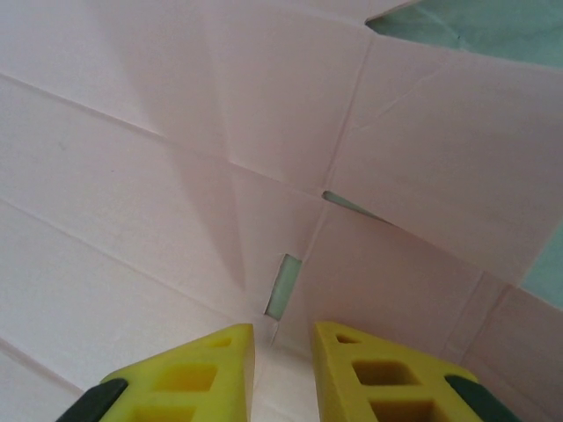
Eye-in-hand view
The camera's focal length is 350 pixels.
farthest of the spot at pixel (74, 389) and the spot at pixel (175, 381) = the spot at pixel (74, 389)
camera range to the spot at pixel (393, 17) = 7.6cm
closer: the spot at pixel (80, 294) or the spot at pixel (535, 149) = the spot at pixel (535, 149)
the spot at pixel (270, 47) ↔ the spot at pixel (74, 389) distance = 13.9cm
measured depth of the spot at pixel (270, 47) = 8.5cm
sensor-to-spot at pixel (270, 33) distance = 8.5cm
